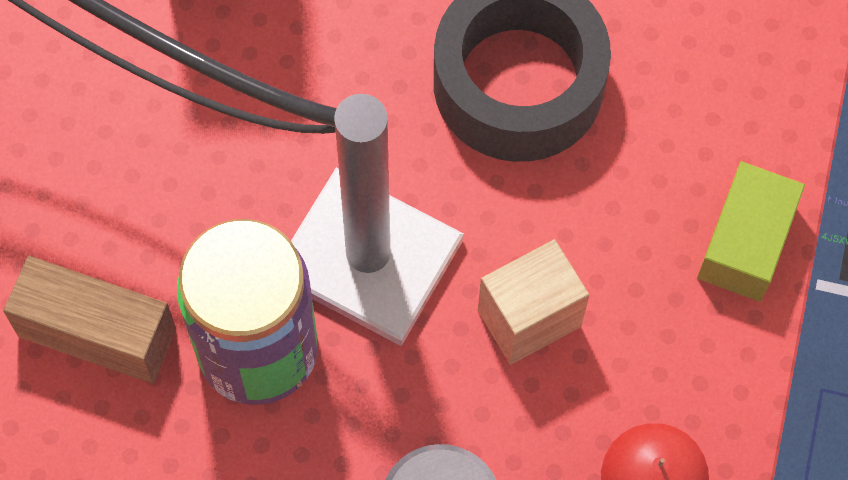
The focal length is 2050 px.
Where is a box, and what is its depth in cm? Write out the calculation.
Pixel: (751, 231)
Edge pixels: (729, 290), (773, 173)
Apparent size = √((773 − 729)² + (290 − 173)²) = 125 px
Real size ≈ 7.7 cm
Depth = focal length × real size / apparent size = 2050 × 7.7 / 125 = 126.3 cm
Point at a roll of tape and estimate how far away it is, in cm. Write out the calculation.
Pixel: (514, 122)
Edge pixels: (433, 81), (606, 81)
Apparent size = 606 − 433 = 173 px
Real size ≈ 10.8 cm
Depth = focal length × real size / apparent size = 2050 × 10.8 / 173 = 128.0 cm
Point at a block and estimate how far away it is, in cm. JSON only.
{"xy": [532, 301], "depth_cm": 120.7}
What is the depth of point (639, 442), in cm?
118.6
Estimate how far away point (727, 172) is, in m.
1.304
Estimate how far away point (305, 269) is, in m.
1.155
